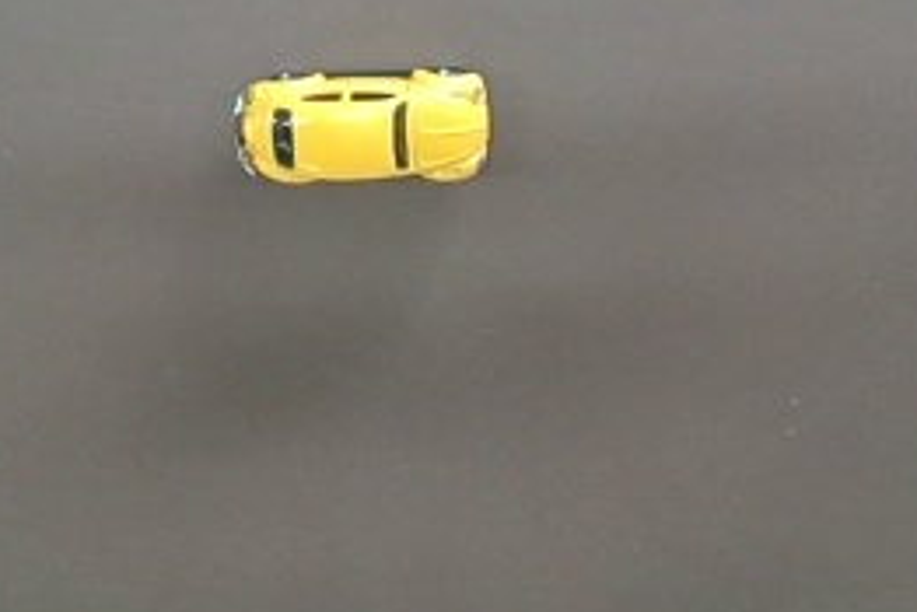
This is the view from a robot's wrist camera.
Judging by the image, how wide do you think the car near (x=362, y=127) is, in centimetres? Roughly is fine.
5 centimetres.
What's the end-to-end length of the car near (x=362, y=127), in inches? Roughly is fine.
4 inches.
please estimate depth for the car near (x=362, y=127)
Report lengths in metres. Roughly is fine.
0.57 metres.
